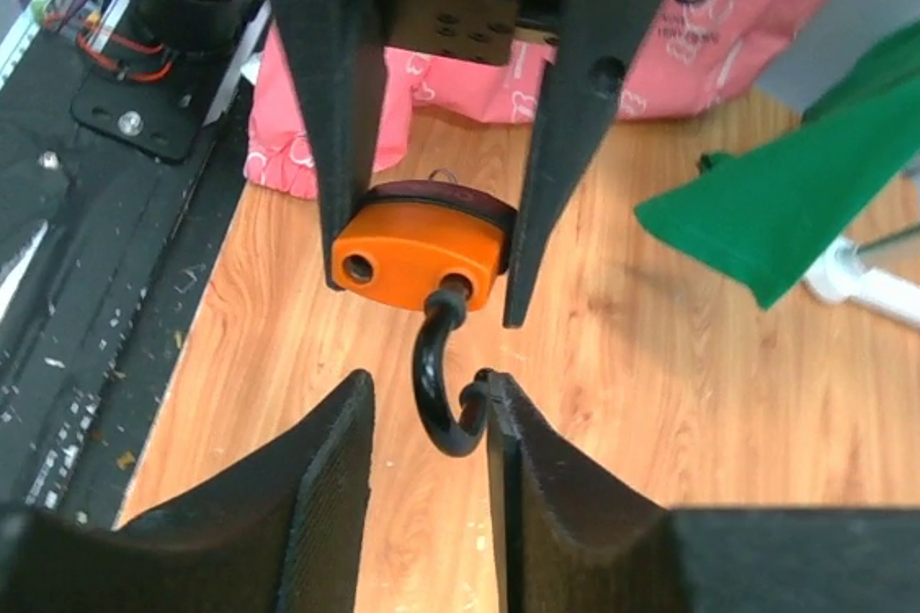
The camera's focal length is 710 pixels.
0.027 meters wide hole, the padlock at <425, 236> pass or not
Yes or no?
no
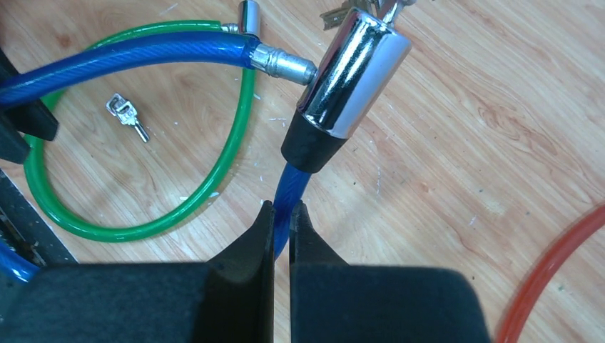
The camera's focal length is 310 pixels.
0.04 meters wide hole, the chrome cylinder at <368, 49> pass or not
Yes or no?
yes
